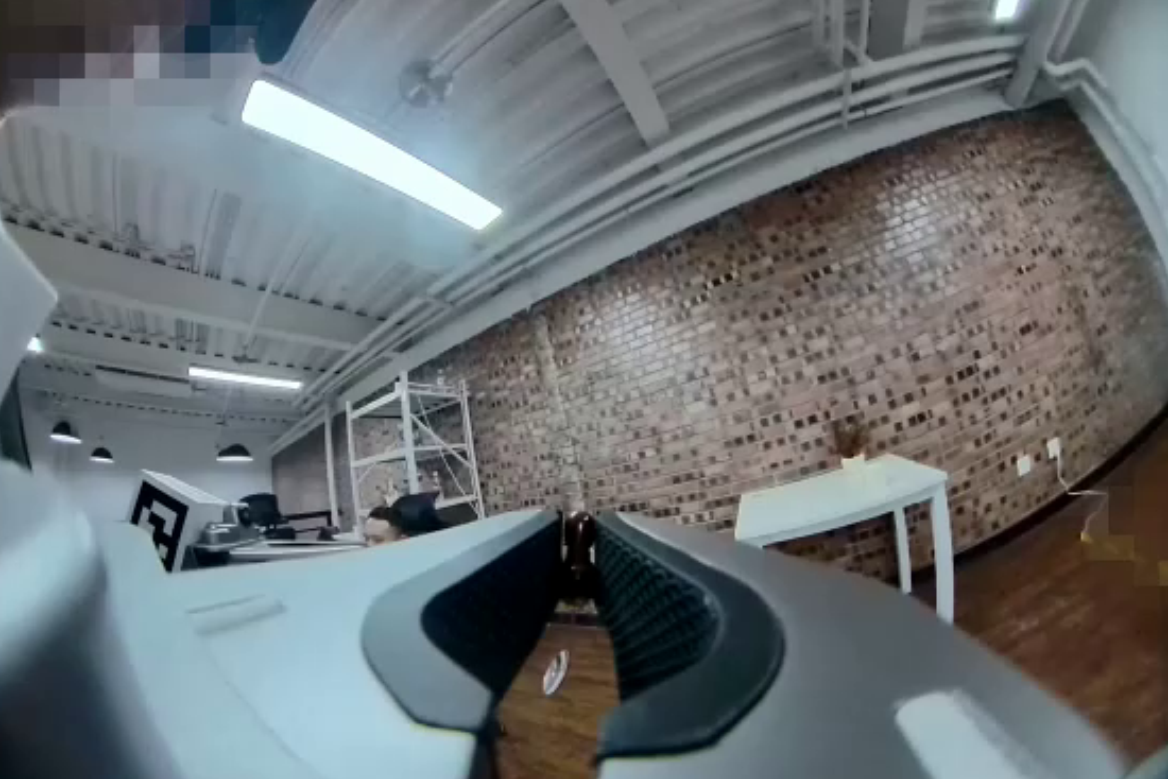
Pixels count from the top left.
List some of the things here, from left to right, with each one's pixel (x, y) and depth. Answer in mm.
- white metal shelf: [417, 400]; 2366 mm
- white table: [833, 499]; 994 mm
- small potted plant: [848, 436]; 1168 mm

